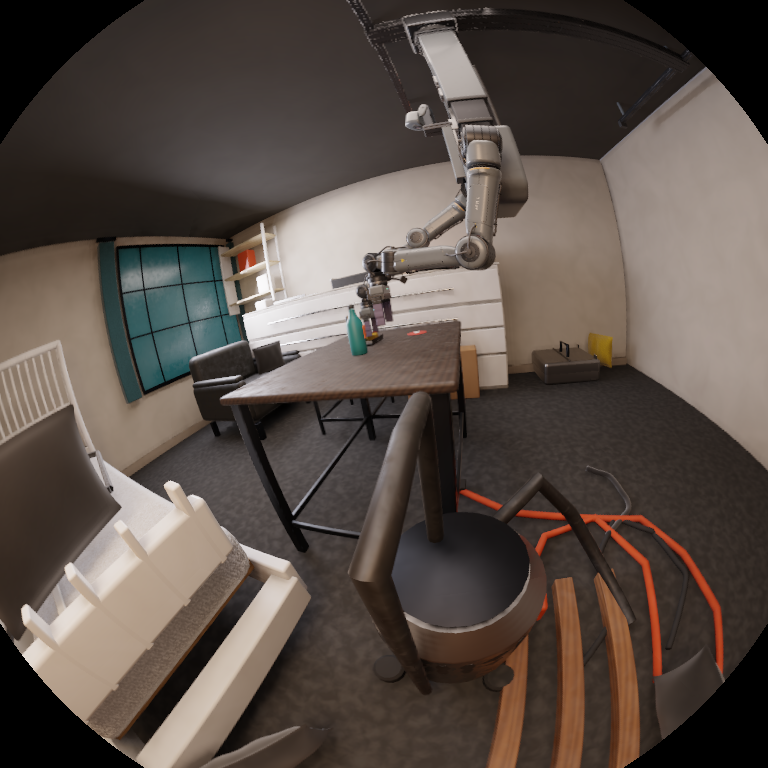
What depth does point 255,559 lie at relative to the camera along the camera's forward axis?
2.265 ft

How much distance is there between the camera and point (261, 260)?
11.174ft

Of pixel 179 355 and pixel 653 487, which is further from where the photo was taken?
pixel 179 355

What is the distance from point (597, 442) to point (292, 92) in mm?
3051

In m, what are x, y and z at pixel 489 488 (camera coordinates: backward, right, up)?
(-1.320, 0.568, -0.563)

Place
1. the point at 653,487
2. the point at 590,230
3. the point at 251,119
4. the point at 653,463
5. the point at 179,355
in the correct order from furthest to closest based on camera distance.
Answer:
the point at 179,355 > the point at 590,230 > the point at 251,119 > the point at 653,463 > the point at 653,487

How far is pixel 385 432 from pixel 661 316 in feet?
9.82

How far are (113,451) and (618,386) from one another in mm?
5194

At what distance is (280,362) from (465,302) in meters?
2.10

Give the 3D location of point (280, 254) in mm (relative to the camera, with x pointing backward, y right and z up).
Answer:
(-3300, -1434, 1794)

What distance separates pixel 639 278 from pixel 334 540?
3.67 meters

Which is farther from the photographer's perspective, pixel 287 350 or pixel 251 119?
pixel 287 350

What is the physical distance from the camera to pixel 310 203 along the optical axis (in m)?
2.94

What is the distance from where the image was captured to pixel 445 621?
13.05 inches

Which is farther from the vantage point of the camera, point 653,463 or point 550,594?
point 653,463

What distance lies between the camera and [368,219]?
9.364ft

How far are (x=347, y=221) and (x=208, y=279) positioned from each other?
2107 mm

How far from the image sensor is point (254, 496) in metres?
1.57

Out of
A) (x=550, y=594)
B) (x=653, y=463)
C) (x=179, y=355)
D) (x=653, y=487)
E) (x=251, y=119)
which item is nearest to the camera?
(x=550, y=594)

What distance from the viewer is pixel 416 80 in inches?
39.14

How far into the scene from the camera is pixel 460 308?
2420mm

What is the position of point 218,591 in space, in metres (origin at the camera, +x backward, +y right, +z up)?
(-0.482, -0.442, -0.554)

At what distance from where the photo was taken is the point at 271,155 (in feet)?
5.49
